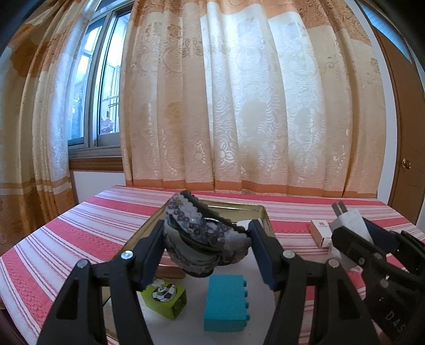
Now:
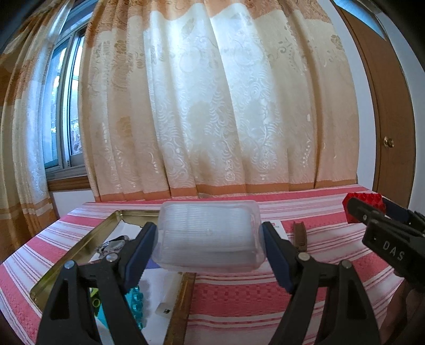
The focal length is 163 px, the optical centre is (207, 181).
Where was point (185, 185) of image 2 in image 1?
[232, 180]
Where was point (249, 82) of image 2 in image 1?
[302, 90]
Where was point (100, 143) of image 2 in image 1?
[143, 125]
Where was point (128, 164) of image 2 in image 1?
[173, 150]
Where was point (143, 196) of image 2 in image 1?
[185, 185]
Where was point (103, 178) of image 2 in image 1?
[141, 162]
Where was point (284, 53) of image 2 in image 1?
[331, 68]
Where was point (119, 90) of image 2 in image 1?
[172, 73]
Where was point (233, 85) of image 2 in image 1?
[288, 90]
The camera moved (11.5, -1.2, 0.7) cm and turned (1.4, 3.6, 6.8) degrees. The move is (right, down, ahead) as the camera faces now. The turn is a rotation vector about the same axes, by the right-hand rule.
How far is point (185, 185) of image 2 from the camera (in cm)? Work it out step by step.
In image 1: (232, 180)
Lens distortion: small
Corrected for the turn = (232, 180) rotated by (-1.4, -3.6, -6.8) degrees = (222, 182)
Disparity in x = 222 − 185 = 37 px
Pixels from centre = 222 − 207 = 15 px
Depth = (focal length × move right − pixels from centre × move ahead) / disparity = (163 × 11.5 − 15 × 0.7) / 37 = (1874.5 − 10.5) / 37 = 1864 / 37 = 50.4 cm
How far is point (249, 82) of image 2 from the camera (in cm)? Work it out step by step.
In image 1: (302, 90)
Lens distortion: too large to triangulate
Depth ≈ 40.8 cm
